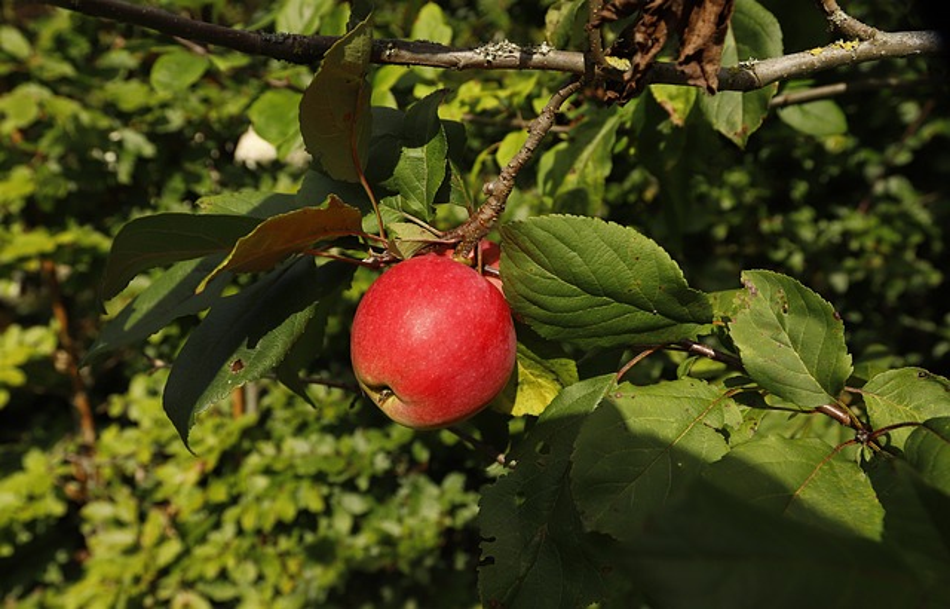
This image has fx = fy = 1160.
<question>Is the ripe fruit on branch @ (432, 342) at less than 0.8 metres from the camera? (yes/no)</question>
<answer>Yes</answer>
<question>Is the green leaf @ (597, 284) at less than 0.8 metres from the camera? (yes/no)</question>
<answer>Yes</answer>
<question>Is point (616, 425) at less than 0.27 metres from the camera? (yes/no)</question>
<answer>No</answer>
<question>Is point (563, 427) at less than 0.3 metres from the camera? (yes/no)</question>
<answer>No</answer>
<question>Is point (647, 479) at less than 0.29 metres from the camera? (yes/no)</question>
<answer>No</answer>
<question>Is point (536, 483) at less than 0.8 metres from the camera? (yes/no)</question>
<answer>Yes</answer>
